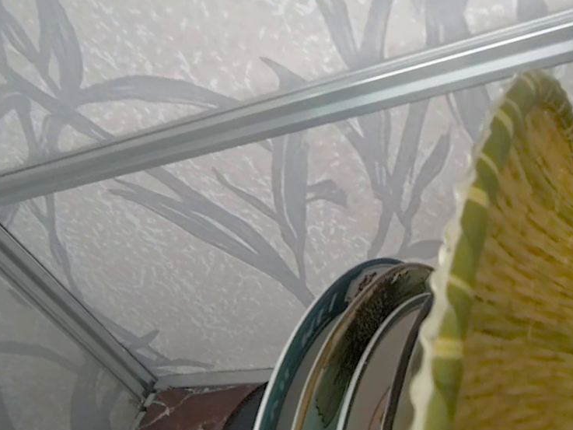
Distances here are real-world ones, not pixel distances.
> Next, the distance between pixel x=26, y=132 and pixel x=85, y=36. No need to be exact.
18 centimeters.
> What is the depth value of pixel x=85, y=36? No need to be exact.
57 centimeters.
> What's the z-distance of pixel x=59, y=40 from the camera? No need to be exact.
58 centimeters.
